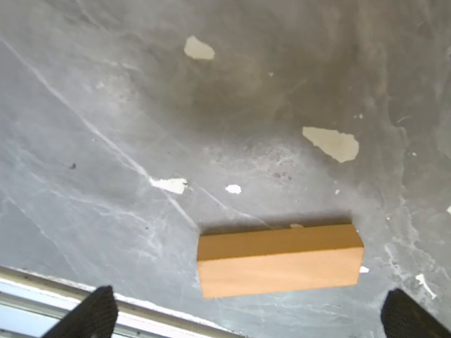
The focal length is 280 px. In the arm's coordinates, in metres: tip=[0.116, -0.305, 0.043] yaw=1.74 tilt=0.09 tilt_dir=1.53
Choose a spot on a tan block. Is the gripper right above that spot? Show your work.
Tan block: at (278, 260)
Going straight down, the gripper lands at: (236, 219)
Error right in the picture ~ 0.018 m
Error up in the picture ~ -0.009 m
Picture right, in the arm's axes = (cos(yaw), sin(yaw)) = (cos(1.74), sin(1.74)) = (-0.168, 0.986)
Picture up, in the arm's axes = (-sin(yaw), cos(yaw)) = (-0.986, -0.168)
Move = error right * picture right + error up * picture up = 0.018 * (-0.168, 0.986) + (-0.009) * (-0.986, -0.168) = (0.006, 0.019) m
Target = tip + move = (0.116, -0.305) + (0.006, 0.019) = (0.122, -0.286) m
Length of the move = sqrt(0.006**2 + 0.019**2) = 0.01992 m
Lined up (within 0.02 m)? 0.01992 < 0.02, so yes
